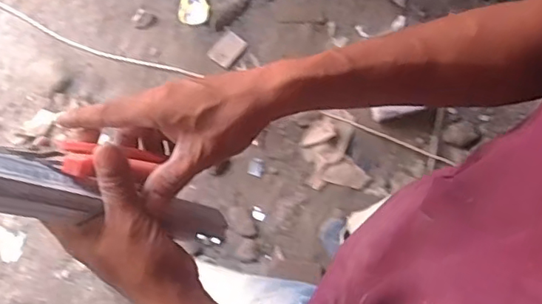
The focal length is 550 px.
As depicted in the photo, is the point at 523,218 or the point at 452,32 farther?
the point at 452,32

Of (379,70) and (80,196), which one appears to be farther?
(379,70)

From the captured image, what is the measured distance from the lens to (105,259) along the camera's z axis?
1.200ft

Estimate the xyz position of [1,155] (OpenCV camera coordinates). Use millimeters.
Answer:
(-176, 2, 341)

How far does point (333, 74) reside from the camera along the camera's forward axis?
39.1 centimetres

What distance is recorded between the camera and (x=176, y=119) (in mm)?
372

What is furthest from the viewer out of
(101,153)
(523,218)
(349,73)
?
(349,73)

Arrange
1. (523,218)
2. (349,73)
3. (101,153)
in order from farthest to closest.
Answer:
(349,73) > (101,153) > (523,218)

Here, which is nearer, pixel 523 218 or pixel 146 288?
pixel 523 218

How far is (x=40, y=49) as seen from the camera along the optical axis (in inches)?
57.73

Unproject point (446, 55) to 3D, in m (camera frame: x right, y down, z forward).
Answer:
(0.123, -0.068, 0.405)

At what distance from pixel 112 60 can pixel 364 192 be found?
0.777 m

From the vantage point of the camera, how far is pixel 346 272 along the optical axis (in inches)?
21.58

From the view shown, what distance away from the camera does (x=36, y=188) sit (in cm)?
33.5

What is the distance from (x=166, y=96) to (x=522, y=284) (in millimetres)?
242

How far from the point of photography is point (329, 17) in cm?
156.7

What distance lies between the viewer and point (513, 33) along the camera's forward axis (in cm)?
40.7

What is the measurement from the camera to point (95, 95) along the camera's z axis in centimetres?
145.7

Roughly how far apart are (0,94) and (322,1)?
36.72 inches

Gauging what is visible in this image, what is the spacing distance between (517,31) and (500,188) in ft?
0.465

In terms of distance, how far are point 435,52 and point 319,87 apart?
0.283 feet

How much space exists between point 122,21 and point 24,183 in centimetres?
127.0

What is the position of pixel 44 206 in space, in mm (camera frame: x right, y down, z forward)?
(-150, 37, 351)
